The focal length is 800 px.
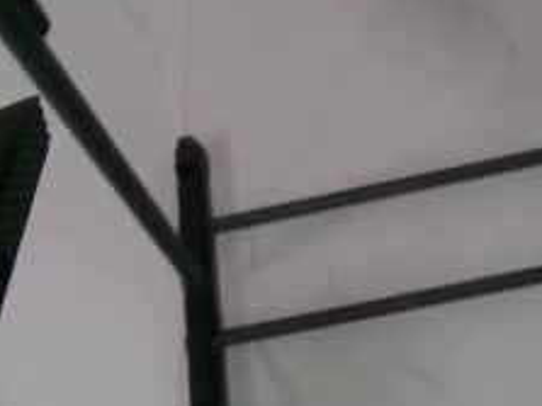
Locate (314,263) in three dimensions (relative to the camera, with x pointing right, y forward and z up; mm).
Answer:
(50, 907, -68)

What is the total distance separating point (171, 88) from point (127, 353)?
1.206ft

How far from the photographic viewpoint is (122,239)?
3.213ft

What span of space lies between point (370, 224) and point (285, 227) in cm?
10.0

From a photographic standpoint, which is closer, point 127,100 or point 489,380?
point 489,380

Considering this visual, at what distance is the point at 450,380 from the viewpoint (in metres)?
0.817

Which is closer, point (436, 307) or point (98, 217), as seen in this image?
point (436, 307)

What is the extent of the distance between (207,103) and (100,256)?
24.4cm

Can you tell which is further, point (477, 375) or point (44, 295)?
point (44, 295)

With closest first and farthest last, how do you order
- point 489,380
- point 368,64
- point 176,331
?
point 489,380 < point 176,331 < point 368,64

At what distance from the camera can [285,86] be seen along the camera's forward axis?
1.034 meters

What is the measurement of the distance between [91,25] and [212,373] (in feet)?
1.914

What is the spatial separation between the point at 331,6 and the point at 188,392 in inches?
21.87

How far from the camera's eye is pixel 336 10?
3.527 ft

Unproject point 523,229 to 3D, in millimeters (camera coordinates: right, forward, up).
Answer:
(279, 871, -29)

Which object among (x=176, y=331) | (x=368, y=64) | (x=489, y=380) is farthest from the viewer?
(x=368, y=64)

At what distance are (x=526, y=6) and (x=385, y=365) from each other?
1.671 feet

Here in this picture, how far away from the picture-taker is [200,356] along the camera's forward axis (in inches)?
33.44

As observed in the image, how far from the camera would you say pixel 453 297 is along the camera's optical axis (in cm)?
85.3

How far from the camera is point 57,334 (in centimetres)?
93.7

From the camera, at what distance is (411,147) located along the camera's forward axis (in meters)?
0.952

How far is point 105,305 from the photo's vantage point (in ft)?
3.094

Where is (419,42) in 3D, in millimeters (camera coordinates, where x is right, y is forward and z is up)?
(194, 1021, 211)
